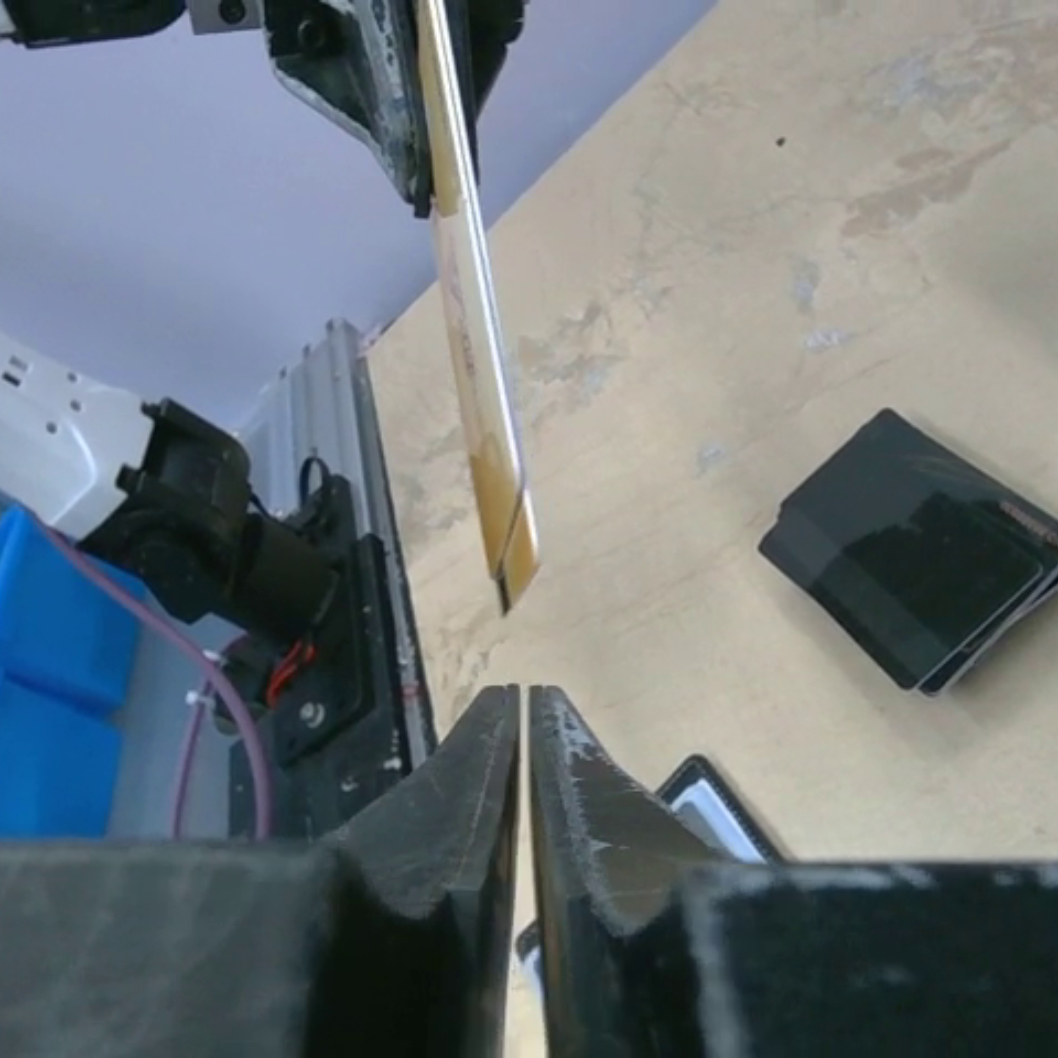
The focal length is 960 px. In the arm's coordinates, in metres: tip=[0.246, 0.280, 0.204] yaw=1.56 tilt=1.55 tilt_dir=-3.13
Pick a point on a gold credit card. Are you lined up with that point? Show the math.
Gold credit card: at (457, 270)
Where the gripper would land, going straight down: (977, 991)
Gap right in the picture: about 0.013 m, ignoring height (the point only appears left of the landing spot because of the viewpoint)
Gap up in the picture: about 0.070 m
Picture right, in the arm's axes = (cos(yaw), sin(yaw)) = (cos(1.56), sin(1.56)) = (0.011, 1.000)
Picture up, in the arm's axes = (-sin(yaw), cos(yaw)) = (-1.000, 0.011)
Move = gap right * picture right + gap up * picture up = 0.013 * (0.011, 1.000) + 0.070 * (-1.000, 0.011) = (-0.070, 0.014) m
Target = tip + move = (0.246, 0.280) + (-0.070, 0.014) = (0.176, 0.294) m
Distance to move = sqrt((-0.070)^2 + 0.014^2) = 0.071 m
Lined up (within 0.02 m)? 0.071 >= 0.02, so no
